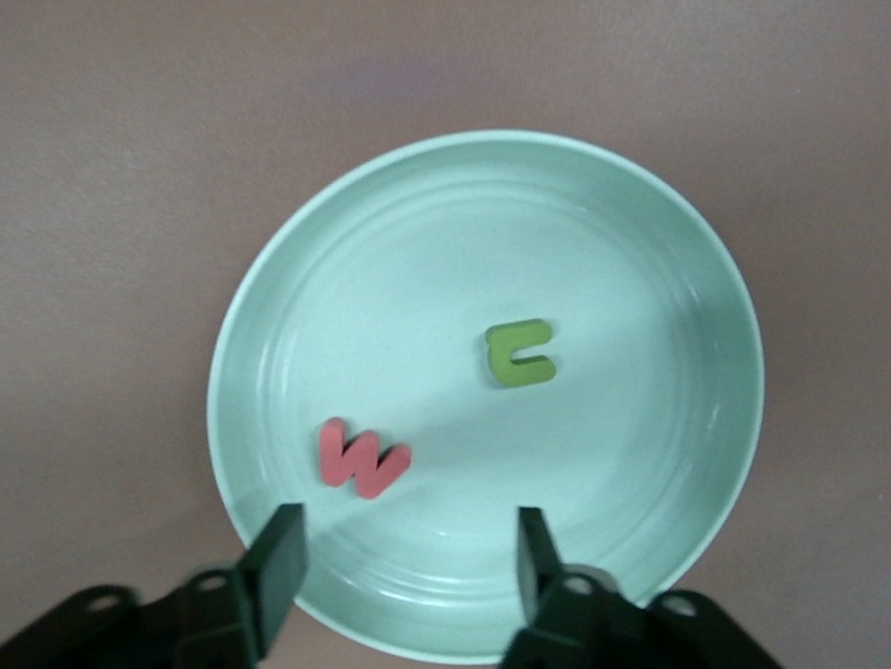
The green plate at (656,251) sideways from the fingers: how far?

Right 8.7 centimeters.

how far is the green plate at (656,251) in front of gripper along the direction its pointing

4.3 centimeters.

